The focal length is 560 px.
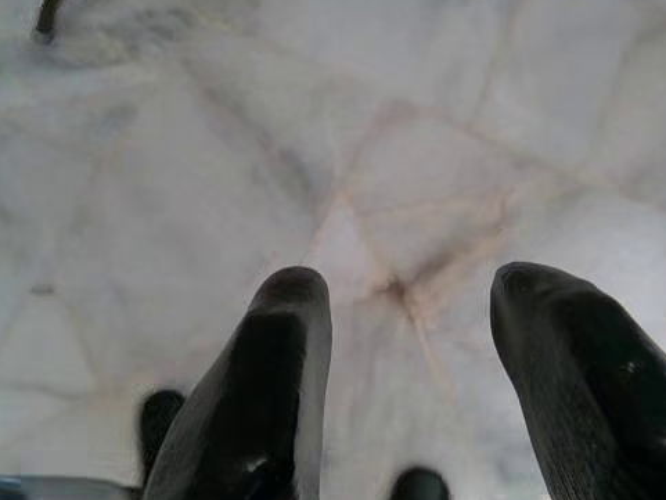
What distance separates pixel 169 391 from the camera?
0.69m

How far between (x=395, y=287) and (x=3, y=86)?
2.237ft

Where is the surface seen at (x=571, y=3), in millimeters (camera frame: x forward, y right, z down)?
(752, 330, -341)

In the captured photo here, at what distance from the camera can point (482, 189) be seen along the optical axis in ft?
2.27

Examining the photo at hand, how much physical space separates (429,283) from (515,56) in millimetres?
328

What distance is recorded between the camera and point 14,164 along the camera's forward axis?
2.764ft

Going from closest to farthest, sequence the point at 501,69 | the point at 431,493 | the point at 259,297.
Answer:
the point at 259,297
the point at 431,493
the point at 501,69

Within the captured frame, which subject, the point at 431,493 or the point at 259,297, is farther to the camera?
the point at 431,493

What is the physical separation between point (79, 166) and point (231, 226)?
263mm

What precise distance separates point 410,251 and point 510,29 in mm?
337

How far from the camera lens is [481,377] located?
0.64 metres

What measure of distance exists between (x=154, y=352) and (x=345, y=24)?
518 millimetres

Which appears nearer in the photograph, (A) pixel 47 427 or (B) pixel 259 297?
(B) pixel 259 297

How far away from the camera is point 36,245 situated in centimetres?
79.0

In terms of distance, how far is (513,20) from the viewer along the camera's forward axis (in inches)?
29.39

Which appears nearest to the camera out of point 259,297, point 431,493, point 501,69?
point 259,297

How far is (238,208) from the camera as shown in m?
0.74

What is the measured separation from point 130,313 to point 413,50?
513 mm

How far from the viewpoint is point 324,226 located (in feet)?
2.34

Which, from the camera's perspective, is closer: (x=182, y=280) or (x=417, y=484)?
(x=417, y=484)

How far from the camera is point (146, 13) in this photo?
85.4 centimetres

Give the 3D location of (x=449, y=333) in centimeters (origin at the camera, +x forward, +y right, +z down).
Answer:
(66.1, 13.9, 9.9)

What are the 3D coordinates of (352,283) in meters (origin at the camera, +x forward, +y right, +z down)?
(0.694, 0.025, 0.041)
